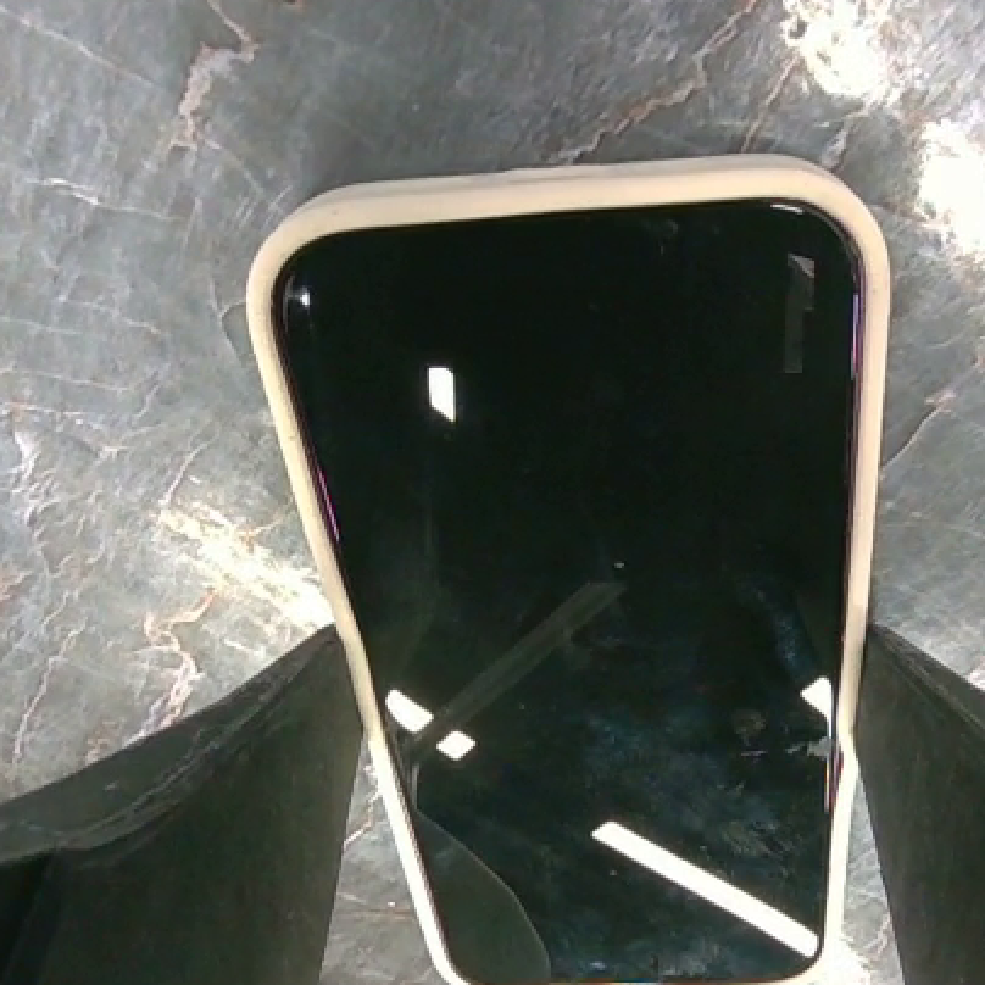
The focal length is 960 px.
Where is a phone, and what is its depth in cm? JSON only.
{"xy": [576, 398], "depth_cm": 11.7}
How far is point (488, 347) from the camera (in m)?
0.11
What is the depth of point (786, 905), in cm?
16.1
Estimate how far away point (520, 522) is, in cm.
12.6
